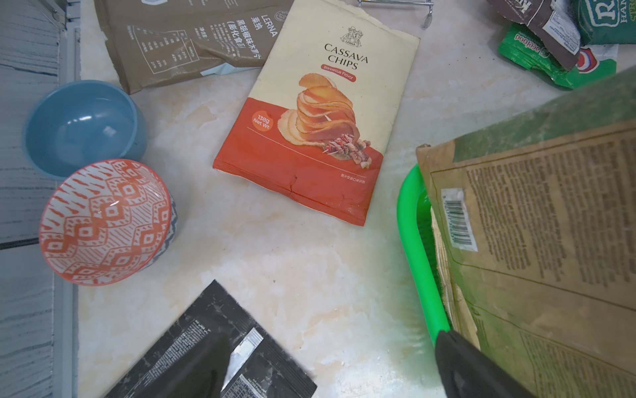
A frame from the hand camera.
Relative to the camera, the black bag near x=213, y=362 sits at a depth of 8.0 cm.
The camera is separated from the surface at x=389, y=256 by 27.3 cm.
As far as I can tell, the surface at x=106, y=39 is 27.8 cm from the camera.
Seen from the camera, the surface at x=509, y=57 lies further off than the red-patterned bowl near x=107, y=221 by about 9.6 cm.
In this image, the depth of the surface at x=161, y=19 is roughly 29.5 cm.
As far as I can tell, the blue bowl near x=82, y=127 is 26.4 cm from the camera.
Measured point to point, the surface at x=509, y=57 and the black bag near x=213, y=362 are 48.7 cm apart.
Comparing the surface at x=167, y=97 and the surface at x=221, y=289, the more distant object is the surface at x=167, y=97.
